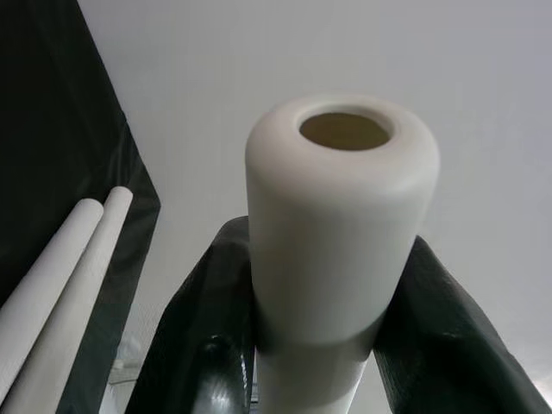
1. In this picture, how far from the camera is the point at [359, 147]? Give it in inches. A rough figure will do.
Measured from the camera, the point at [359, 147] is 3in away.
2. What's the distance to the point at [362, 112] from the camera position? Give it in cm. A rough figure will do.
From the lens, the point at [362, 112] is about 7cm away.
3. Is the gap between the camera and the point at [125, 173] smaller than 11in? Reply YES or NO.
NO
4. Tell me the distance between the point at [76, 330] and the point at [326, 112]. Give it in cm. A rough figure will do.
Going straight from the point at [76, 330] to the point at [326, 112] covers 31cm.
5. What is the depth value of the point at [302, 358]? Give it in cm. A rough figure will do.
The point at [302, 358] sits 7cm from the camera.
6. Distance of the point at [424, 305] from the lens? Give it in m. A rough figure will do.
The depth of the point at [424, 305] is 0.06m.
